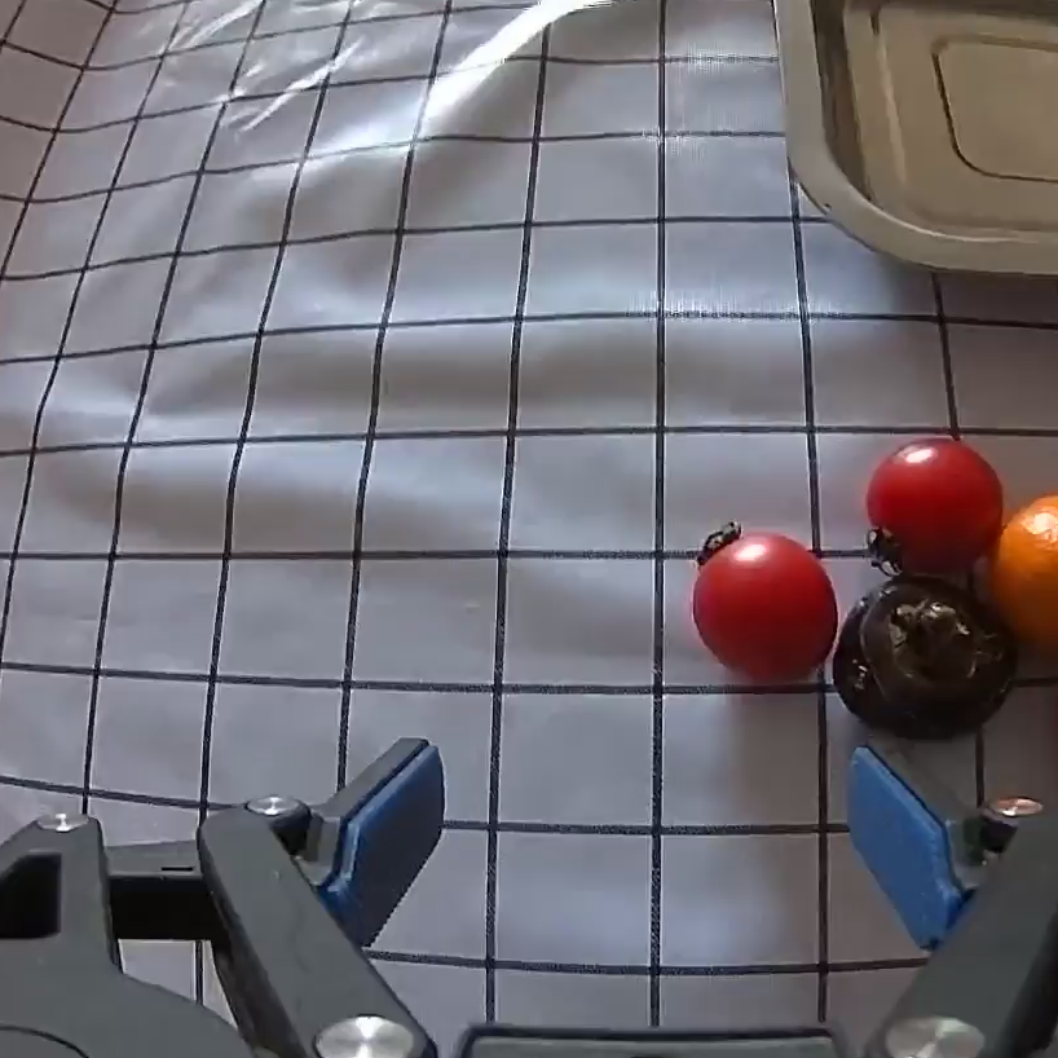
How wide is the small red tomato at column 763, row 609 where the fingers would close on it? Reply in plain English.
Roughly 3.5 centimeters.

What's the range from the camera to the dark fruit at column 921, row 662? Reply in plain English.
The camera is 21.9 centimeters from the dark fruit at column 921, row 662.

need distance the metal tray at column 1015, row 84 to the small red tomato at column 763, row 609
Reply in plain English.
Straight line: 22.0 centimeters.

